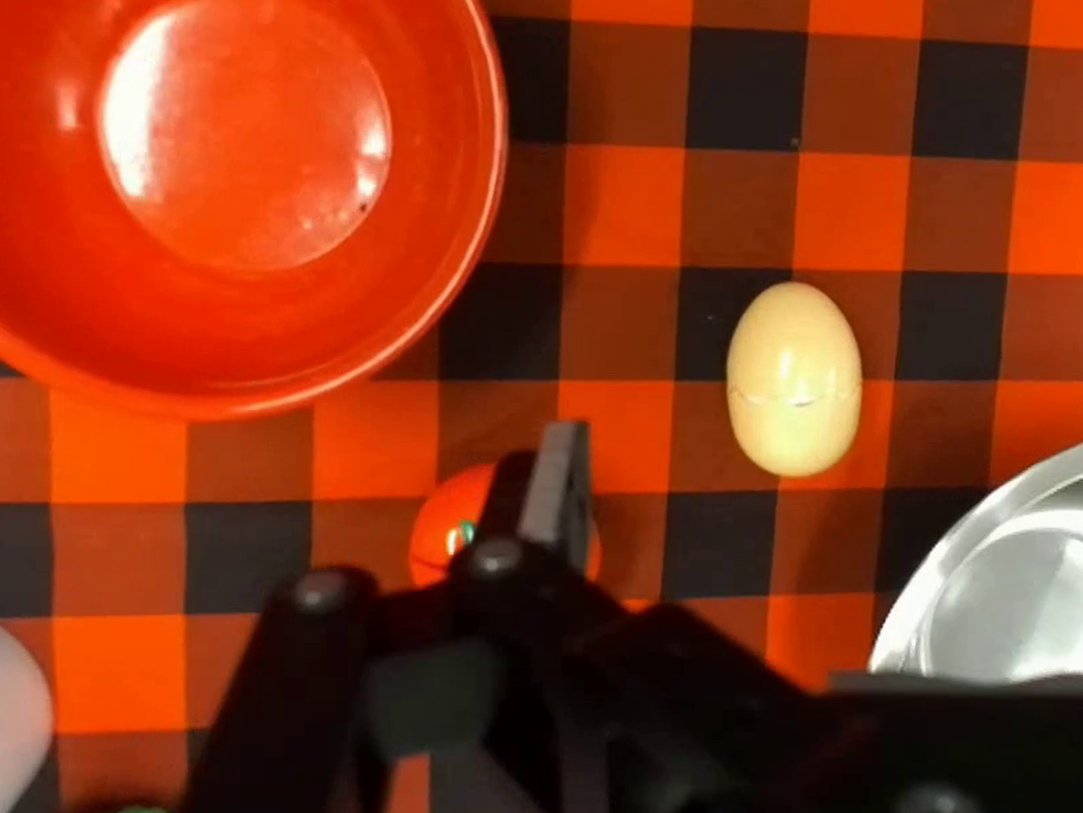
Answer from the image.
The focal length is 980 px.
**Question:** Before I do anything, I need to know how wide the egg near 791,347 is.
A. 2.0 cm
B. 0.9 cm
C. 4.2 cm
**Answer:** C. 4.2 cm

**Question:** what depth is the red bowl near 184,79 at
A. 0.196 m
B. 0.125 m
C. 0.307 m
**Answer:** C. 0.307 m

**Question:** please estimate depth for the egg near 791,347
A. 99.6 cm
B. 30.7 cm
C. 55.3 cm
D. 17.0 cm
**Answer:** B. 30.7 cm

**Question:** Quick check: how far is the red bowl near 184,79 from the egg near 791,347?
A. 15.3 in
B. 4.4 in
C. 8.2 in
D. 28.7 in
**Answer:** C. 8.2 in

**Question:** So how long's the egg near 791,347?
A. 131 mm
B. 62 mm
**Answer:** B. 62 mm

